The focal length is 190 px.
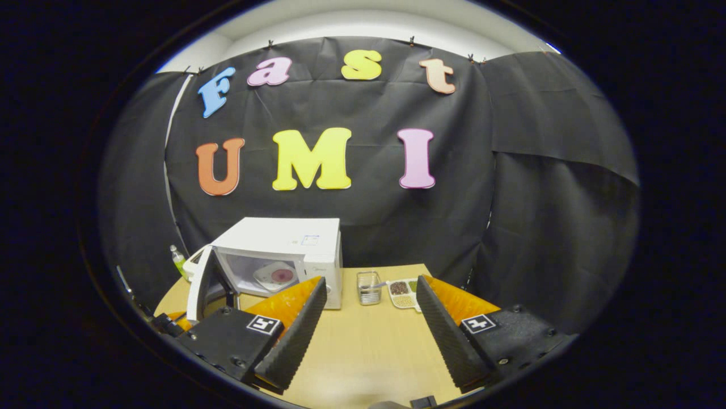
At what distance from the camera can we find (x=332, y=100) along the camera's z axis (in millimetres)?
663

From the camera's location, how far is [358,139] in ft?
2.40

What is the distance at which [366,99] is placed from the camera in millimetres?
674

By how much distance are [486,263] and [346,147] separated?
3.444 ft

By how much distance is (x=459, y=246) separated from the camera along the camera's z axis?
920 mm

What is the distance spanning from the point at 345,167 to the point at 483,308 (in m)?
0.76

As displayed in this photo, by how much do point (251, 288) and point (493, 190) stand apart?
1.25 metres

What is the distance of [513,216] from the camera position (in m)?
0.69

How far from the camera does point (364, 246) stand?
0.86m

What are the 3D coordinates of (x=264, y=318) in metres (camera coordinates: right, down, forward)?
(-0.050, 0.062, 0.065)

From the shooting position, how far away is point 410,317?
0.47 meters

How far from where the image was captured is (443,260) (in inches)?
36.96

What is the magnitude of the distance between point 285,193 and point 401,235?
0.59 m

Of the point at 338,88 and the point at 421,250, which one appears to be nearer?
the point at 338,88

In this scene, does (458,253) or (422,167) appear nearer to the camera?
(422,167)

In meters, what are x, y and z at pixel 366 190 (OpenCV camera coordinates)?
(0.008, -0.093, 0.792)

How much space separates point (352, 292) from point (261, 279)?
1.121ft

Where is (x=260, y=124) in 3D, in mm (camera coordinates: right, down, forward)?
(-466, -428, 630)

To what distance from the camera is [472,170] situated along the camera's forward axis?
79.9 centimetres

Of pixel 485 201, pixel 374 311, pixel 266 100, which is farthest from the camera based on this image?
pixel 485 201

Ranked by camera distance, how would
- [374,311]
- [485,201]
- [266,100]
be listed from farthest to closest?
[485,201], [266,100], [374,311]

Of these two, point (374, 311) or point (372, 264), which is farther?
point (372, 264)

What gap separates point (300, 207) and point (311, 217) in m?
0.07
